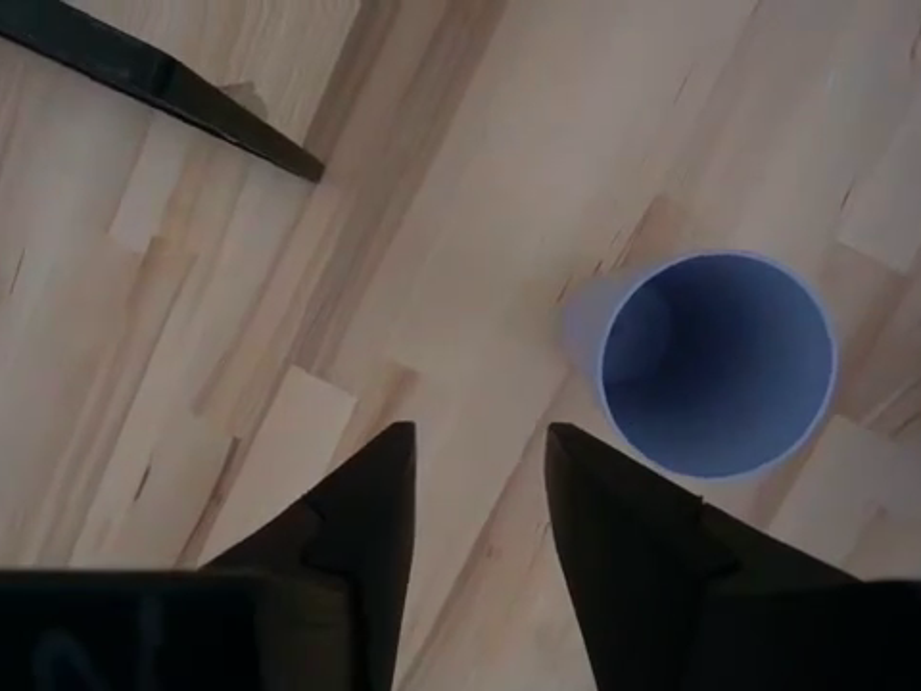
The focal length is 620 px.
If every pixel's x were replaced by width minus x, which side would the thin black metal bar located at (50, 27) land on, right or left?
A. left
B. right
B

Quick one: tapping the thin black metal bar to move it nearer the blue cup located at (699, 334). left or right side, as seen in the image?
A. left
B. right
A

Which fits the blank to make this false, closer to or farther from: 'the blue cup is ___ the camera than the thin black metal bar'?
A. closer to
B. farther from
A

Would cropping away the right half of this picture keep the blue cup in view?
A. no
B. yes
A

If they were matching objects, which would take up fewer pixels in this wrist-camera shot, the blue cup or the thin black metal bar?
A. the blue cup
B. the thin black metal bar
A

